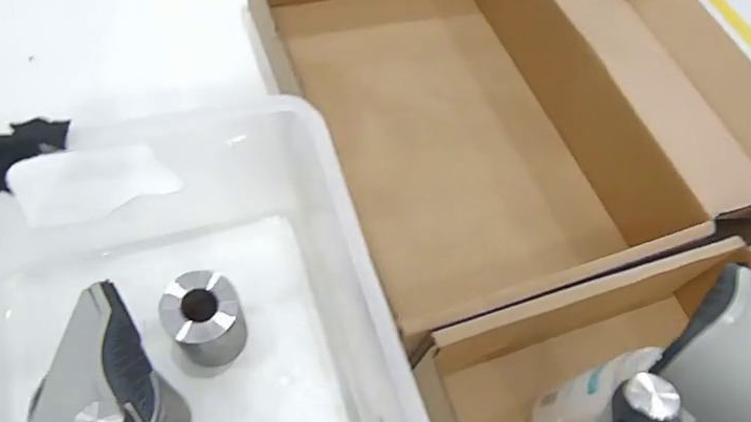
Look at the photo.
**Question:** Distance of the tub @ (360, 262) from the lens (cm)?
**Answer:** 21.7 cm

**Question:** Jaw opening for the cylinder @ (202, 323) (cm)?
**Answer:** 3.6 cm

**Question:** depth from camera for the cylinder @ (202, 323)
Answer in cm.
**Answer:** 24.2 cm

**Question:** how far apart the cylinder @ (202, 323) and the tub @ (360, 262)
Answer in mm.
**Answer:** 87 mm

